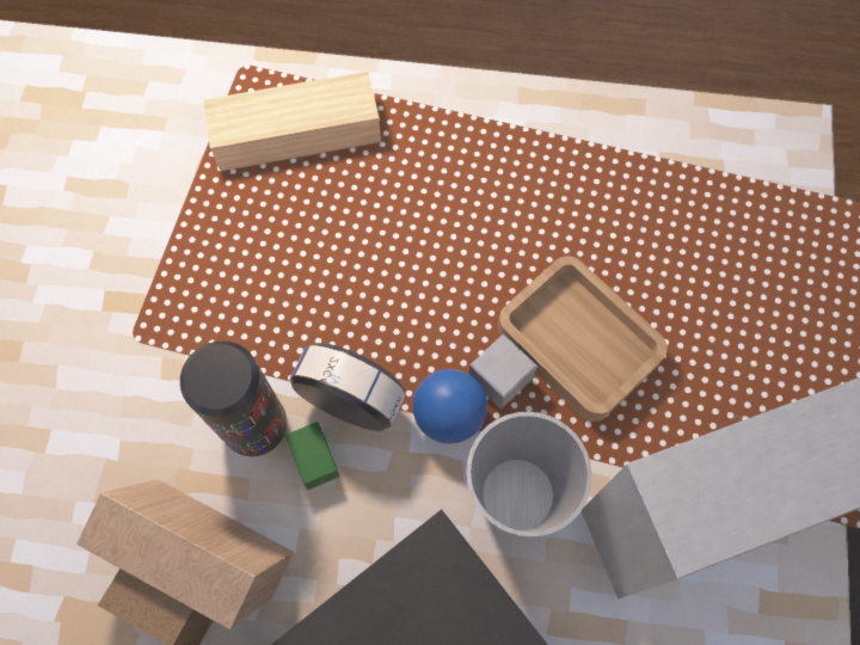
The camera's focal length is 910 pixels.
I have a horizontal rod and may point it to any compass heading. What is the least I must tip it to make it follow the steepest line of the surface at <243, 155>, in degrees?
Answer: 90 deg
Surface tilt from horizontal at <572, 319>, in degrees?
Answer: 0 deg
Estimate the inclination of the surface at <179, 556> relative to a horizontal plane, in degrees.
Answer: 19 deg
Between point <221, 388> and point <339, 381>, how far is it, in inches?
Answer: 3.5 in
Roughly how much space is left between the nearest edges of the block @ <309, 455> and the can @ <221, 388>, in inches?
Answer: 0.2 in
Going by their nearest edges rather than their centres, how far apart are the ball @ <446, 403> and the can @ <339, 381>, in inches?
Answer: 0.3 in
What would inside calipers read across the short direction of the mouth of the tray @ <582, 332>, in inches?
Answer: 2.9 in
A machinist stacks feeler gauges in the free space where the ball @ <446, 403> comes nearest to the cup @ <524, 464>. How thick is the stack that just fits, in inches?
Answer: 0.8 in
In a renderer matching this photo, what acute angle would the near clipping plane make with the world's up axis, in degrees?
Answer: 70 deg
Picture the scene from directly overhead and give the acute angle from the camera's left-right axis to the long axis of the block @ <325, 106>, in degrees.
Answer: 12 deg
